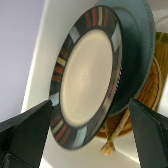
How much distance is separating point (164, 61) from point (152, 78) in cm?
4.2

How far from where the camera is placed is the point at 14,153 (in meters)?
0.086

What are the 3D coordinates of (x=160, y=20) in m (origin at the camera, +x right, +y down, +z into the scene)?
(0.150, -0.124, 0.300)

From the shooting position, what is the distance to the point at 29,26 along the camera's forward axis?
411 millimetres

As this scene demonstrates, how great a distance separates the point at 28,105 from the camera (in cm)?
34.5

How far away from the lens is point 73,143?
0.225 meters

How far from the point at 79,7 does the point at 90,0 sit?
3.0 centimetres

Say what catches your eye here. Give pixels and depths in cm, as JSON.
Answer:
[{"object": "grey-blue plate", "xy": [137, 45], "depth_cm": 20.6}]

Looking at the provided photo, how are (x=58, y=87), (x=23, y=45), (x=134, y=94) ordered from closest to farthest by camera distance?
(x=134, y=94), (x=58, y=87), (x=23, y=45)

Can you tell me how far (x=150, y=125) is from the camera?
9.1 centimetres

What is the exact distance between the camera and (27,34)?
428mm

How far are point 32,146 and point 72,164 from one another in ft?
0.706

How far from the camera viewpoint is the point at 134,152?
323 mm

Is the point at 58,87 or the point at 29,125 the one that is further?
the point at 58,87

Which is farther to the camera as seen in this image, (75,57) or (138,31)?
(75,57)

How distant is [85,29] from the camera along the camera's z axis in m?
0.281

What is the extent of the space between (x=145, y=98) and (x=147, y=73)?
0.073 metres

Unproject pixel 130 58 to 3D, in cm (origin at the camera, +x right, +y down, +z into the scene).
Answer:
(6.3, -3.5, 21.3)
